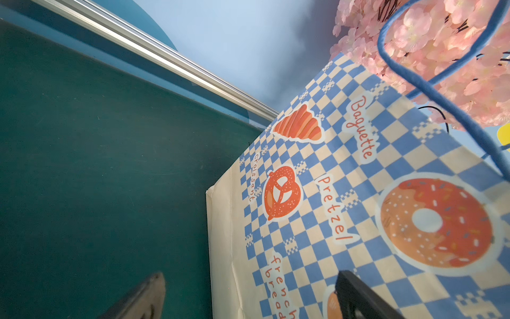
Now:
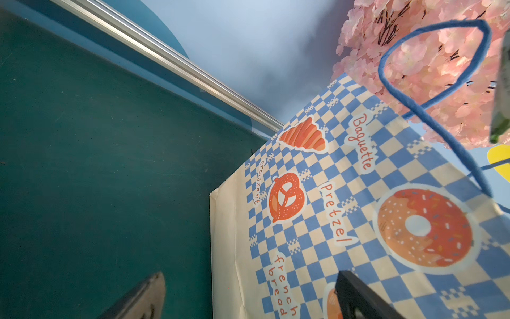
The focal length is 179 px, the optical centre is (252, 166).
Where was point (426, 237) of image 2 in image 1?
[437, 233]
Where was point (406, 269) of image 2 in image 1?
[414, 271]
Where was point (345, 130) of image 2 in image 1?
[342, 116]
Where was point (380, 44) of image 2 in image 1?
[380, 20]
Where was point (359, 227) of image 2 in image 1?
[361, 223]
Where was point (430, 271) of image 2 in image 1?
[442, 272]
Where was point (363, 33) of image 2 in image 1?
[361, 10]
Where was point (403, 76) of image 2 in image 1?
[406, 54]
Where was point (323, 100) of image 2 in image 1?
[318, 85]
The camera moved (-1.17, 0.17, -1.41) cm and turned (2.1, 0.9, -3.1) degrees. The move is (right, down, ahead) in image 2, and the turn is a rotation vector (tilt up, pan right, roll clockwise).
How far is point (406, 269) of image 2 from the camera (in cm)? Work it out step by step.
Match in image 1: (414, 271)
Lens distortion: small, but non-square pixels can throw off triangulation
Depth: about 11.2 cm
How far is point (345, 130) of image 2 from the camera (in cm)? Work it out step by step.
Match in image 1: (342, 116)
Lens distortion: small
Without the rotation = (342, 116) rotated by (-2.1, -0.9, 3.1) degrees = (340, 128)
Parallax in x = 340 - 345 = -5 px, too small to triangulate
Depth: about 17.4 cm
